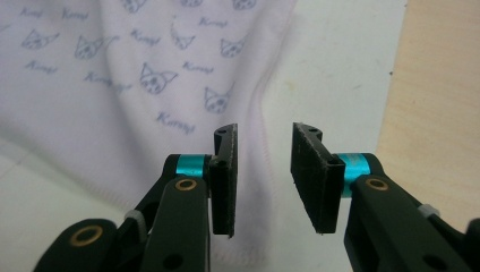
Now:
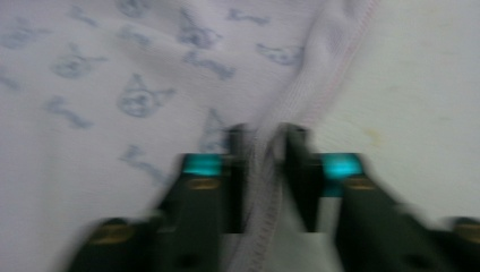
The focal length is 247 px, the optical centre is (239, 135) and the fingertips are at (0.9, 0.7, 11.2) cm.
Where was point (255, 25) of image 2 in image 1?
[217, 28]
